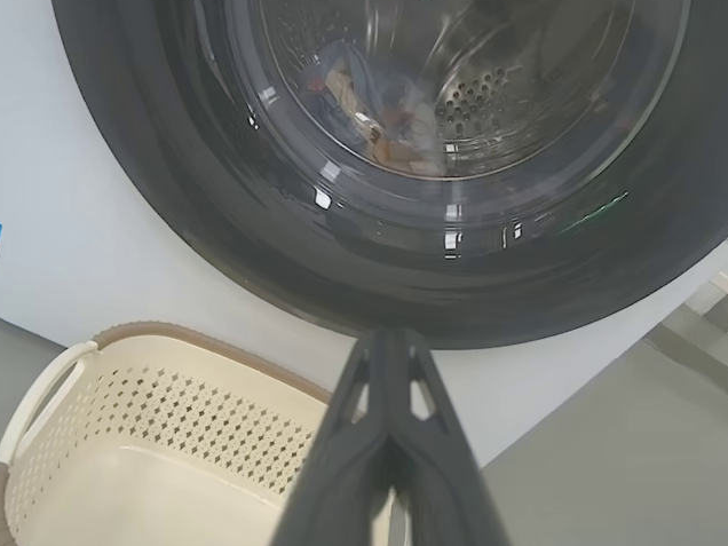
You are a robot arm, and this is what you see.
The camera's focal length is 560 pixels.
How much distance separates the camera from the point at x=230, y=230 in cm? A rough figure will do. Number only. 41
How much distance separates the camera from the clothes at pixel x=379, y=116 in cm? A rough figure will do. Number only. 41
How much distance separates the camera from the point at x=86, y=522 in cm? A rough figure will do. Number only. 46
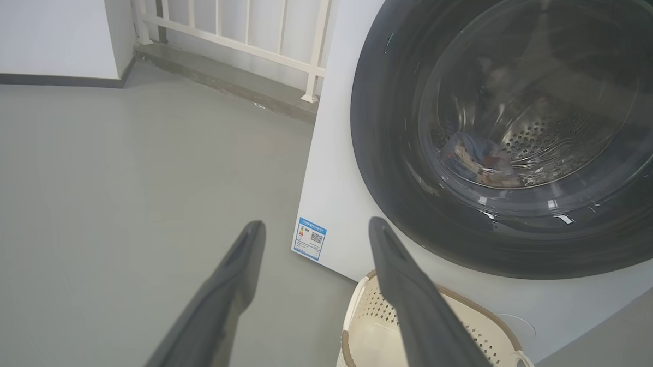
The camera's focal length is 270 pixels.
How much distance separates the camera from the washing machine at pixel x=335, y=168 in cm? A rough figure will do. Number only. 47
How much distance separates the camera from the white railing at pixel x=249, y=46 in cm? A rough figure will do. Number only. 114
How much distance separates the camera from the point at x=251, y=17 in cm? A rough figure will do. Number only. 107
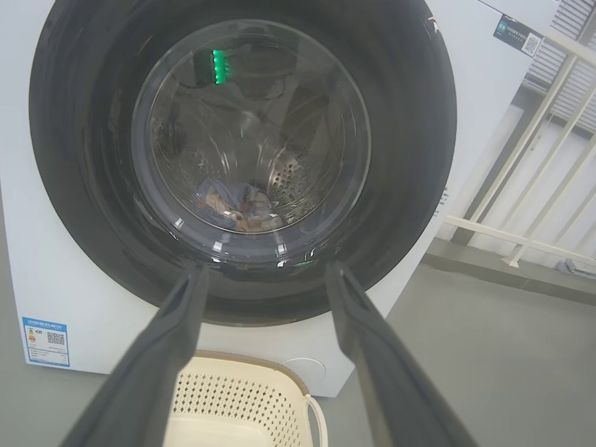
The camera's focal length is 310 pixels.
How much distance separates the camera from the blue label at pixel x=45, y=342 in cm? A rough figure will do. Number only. 44
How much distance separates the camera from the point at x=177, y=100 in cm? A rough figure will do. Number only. 34
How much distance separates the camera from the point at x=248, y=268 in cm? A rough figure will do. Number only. 42
